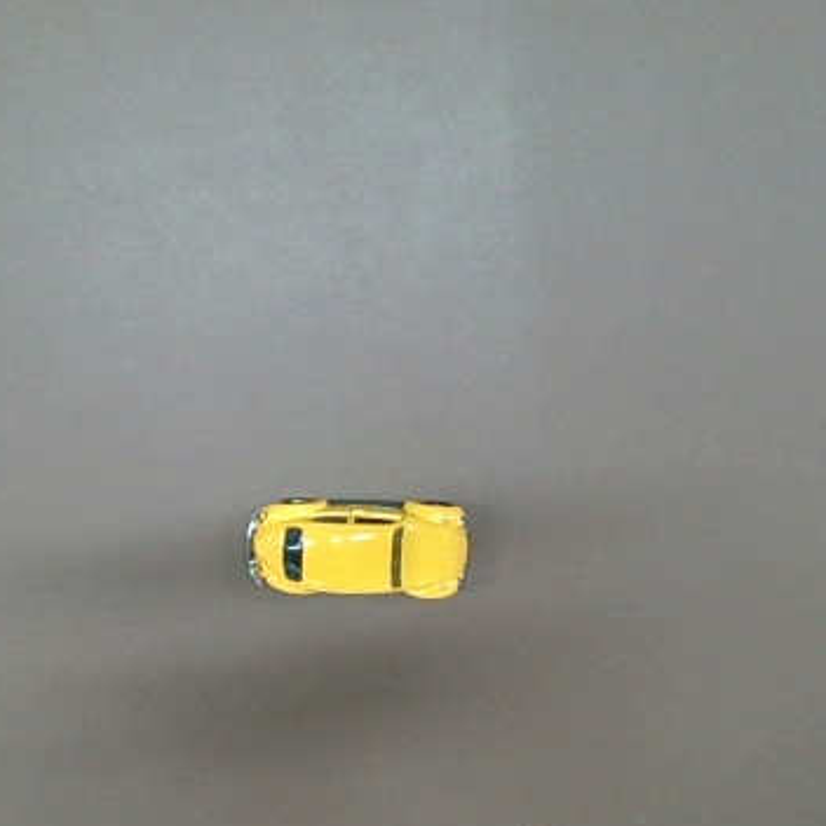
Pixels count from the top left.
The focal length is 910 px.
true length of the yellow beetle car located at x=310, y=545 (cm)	10.7
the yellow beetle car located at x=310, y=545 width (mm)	46
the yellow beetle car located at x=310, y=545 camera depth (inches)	17.1
